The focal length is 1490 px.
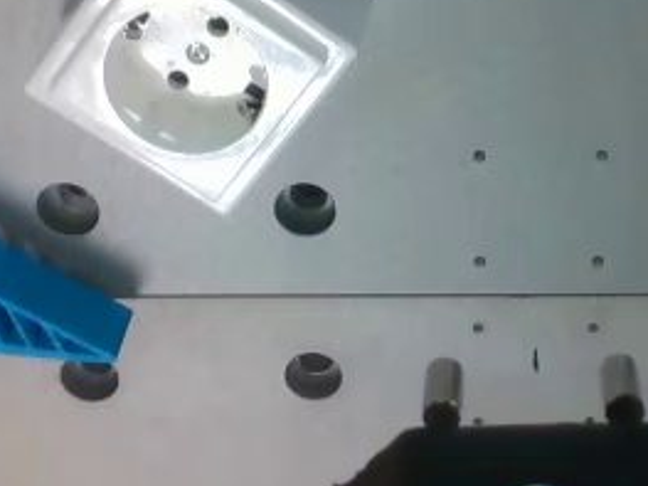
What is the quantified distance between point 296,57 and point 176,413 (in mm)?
156

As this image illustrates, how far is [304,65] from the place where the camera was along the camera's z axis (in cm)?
37.2

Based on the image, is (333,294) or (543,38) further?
(333,294)

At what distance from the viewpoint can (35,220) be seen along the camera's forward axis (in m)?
0.456

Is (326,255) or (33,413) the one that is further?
(33,413)

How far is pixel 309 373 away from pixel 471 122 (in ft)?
0.323

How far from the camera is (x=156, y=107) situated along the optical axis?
0.390 m

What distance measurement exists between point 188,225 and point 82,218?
30 mm

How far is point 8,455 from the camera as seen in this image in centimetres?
50.0

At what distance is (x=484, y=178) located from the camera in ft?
1.433

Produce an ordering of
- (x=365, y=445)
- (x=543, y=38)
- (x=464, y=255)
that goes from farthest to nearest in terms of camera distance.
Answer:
(x=365, y=445) > (x=464, y=255) > (x=543, y=38)

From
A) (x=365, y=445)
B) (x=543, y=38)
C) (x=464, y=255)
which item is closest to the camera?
(x=543, y=38)

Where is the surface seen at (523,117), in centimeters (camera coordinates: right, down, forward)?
(5.5, -3.5, 42.6)

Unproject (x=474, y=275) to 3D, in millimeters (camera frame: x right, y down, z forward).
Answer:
(44, 9, 453)

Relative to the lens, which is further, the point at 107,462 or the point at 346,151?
the point at 107,462

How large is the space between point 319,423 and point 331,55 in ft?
0.497

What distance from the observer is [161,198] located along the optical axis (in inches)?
17.66

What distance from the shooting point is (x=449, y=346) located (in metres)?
0.466

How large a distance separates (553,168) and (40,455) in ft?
0.614

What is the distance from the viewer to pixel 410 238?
17.67 inches

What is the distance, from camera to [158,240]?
456 mm

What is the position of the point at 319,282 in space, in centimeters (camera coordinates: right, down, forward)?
(-0.1, 1.1, 45.9)

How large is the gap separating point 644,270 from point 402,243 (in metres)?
0.072
